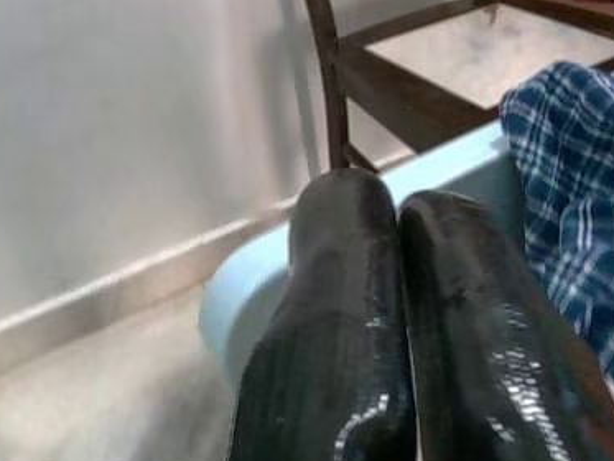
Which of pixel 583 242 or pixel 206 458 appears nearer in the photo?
pixel 583 242

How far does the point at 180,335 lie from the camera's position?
1098 mm

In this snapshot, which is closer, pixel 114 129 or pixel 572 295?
pixel 572 295

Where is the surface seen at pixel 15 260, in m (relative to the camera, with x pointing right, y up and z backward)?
(-0.421, -0.041, -1.004)

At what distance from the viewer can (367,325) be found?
6.3 cm

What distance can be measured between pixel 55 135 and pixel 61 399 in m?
0.390

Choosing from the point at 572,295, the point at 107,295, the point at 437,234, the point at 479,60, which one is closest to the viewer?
the point at 437,234

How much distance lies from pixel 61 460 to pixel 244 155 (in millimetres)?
517

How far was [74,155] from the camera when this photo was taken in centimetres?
96.9

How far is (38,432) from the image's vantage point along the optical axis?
99.6 centimetres

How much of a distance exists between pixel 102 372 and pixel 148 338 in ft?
0.275

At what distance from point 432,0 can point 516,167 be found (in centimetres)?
94.2

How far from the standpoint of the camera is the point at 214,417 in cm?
98.1

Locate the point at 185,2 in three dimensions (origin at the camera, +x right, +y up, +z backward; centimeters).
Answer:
(-17.6, 33.0, -94.7)

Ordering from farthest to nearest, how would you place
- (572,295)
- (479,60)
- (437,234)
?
(479,60) > (572,295) > (437,234)

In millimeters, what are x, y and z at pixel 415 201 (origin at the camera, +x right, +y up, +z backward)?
(15, 4, -92)

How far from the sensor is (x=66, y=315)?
1.077 metres

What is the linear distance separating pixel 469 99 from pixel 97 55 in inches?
20.10

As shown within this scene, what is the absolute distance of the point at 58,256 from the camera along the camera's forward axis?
103.5 cm

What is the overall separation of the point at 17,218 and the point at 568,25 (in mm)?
842

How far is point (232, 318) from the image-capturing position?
0.915 ft

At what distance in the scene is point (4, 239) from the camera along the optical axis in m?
0.979

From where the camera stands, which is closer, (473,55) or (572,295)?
(572,295)
